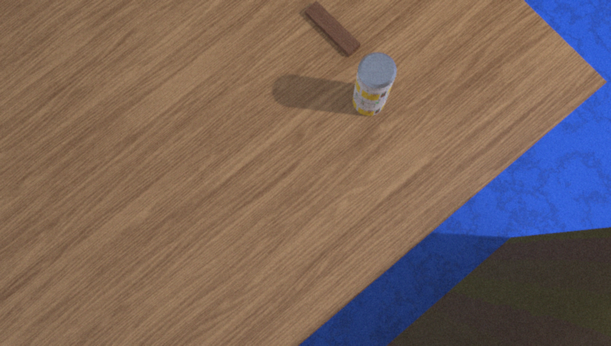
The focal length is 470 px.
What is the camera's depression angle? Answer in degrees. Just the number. 80
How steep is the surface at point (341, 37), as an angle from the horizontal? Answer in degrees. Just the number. 0
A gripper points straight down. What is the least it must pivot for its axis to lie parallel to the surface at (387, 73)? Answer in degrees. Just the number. 89
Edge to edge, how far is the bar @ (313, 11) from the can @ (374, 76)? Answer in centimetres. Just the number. 5.7
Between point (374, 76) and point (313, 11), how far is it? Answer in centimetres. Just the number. 22.3
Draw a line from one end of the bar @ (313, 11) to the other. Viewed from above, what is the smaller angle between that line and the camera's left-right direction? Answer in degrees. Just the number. 47
